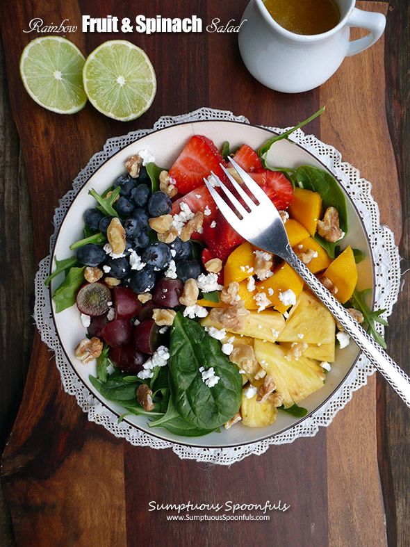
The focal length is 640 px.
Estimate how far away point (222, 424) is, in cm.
40.2
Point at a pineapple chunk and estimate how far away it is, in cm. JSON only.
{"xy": [256, 324], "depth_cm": 39.5}
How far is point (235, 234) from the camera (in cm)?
40.0
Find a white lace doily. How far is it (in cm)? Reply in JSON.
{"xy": [348, 386], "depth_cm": 43.2}
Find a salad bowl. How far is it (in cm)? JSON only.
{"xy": [167, 157], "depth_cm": 40.8}
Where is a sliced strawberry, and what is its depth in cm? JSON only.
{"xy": [197, 164], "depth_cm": 39.9}
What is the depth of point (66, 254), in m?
0.40
